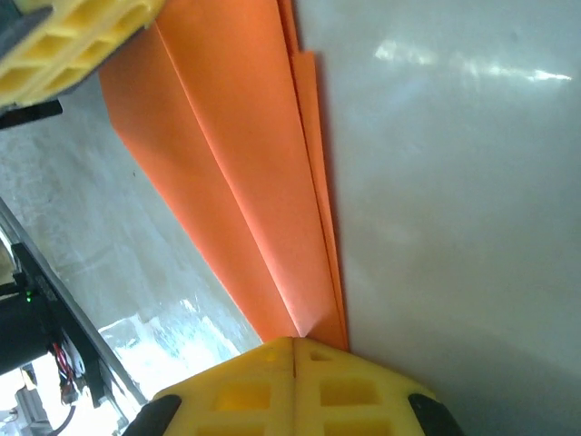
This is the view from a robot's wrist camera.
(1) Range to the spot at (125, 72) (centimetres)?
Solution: 11.2 cm.
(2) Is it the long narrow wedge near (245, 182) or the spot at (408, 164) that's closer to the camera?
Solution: The spot at (408, 164).
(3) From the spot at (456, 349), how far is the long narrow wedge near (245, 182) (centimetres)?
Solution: 5.7 cm.
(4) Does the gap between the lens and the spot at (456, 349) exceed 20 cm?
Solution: No.
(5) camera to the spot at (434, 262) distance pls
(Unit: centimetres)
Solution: 6.1 cm.
